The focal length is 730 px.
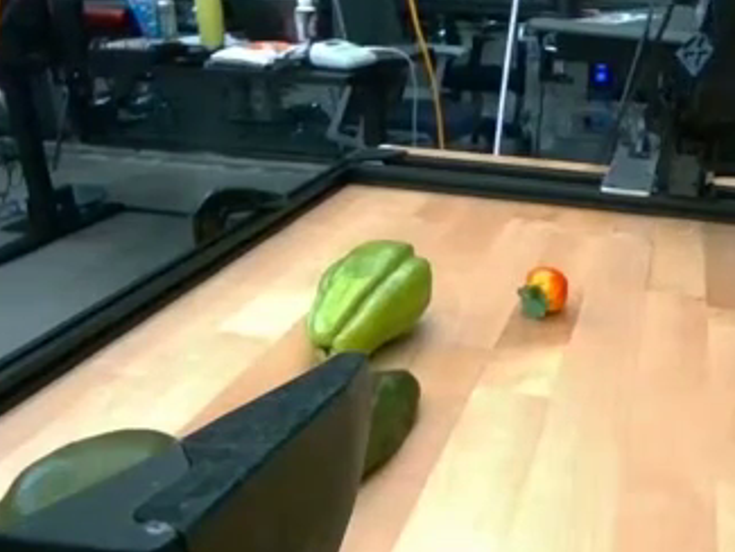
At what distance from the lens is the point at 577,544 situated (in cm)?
32.3

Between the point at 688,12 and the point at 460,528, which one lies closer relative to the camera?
the point at 460,528

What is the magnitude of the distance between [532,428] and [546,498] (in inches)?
2.28

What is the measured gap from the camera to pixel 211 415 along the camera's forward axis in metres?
0.439

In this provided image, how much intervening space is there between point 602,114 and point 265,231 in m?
0.744

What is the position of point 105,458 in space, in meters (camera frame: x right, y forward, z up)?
(-0.107, 0.337, -0.076)

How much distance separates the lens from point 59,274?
2.806m

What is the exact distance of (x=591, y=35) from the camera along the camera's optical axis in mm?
1143

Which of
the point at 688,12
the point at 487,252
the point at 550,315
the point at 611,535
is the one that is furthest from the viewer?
the point at 688,12

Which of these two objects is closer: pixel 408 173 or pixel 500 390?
pixel 500 390

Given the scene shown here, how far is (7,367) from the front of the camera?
46.3 cm

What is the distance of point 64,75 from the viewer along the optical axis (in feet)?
8.172

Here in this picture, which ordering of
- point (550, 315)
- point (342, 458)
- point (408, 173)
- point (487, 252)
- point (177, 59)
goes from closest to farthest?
point (342, 458) → point (550, 315) → point (487, 252) → point (408, 173) → point (177, 59)

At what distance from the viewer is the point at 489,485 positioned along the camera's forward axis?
1.200 ft

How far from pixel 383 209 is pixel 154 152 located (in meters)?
3.476

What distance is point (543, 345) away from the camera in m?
0.489

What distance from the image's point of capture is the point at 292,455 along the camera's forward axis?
80 mm

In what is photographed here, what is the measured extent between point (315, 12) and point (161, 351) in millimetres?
2096

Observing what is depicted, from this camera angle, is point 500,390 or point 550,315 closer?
point 500,390

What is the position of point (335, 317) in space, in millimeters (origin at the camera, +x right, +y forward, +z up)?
(-17, 463, -26)

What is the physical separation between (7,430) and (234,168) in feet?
11.363

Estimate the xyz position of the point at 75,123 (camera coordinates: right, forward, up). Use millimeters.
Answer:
(-1434, 4023, 774)

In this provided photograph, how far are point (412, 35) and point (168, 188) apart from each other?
4.473 feet
